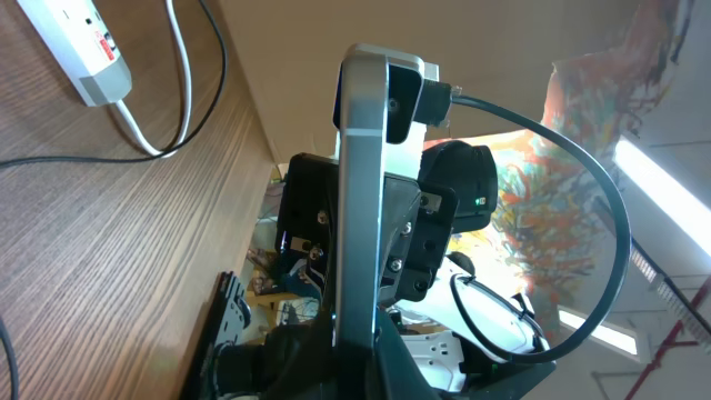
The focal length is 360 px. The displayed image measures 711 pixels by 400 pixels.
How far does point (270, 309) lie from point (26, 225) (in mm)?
1839

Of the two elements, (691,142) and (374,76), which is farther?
(691,142)

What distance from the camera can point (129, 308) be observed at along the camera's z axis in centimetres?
37.9

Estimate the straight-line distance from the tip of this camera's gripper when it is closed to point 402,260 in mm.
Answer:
106

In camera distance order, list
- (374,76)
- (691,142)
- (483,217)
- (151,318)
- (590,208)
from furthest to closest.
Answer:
(590,208) → (691,142) → (151,318) → (483,217) → (374,76)

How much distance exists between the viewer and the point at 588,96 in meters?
2.40

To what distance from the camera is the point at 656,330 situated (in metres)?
2.88

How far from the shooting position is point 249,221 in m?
0.72

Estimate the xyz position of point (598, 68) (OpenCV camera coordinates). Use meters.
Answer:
(1.557, -0.853, 2.289)

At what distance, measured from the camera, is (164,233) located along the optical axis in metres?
0.45

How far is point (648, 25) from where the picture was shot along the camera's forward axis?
2.13m

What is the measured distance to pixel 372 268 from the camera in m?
0.07

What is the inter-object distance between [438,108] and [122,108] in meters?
0.36

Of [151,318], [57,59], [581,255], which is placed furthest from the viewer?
[581,255]

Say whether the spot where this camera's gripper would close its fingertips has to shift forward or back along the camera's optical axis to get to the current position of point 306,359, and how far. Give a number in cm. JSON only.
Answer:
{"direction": "back", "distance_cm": 2.9}

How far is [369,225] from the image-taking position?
7.0 centimetres

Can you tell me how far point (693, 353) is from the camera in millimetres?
2662

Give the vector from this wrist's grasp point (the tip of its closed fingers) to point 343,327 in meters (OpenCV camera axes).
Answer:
(-0.002, -0.008, -0.022)

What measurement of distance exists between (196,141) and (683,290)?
3324 mm

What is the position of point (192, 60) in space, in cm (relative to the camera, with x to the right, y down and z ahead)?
(-25.3, -21.8, 55.4)

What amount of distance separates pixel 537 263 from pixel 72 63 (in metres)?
3.83

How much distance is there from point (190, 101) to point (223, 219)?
197 millimetres

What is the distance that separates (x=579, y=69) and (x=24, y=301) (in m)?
2.80

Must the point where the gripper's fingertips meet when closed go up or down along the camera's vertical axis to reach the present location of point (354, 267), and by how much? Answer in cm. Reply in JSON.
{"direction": "up", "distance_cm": 2.0}

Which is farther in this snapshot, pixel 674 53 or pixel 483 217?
pixel 674 53

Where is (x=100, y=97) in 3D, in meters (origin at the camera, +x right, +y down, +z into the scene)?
(-0.248, -0.101, 0.345)

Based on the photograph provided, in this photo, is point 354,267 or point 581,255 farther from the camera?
point 581,255
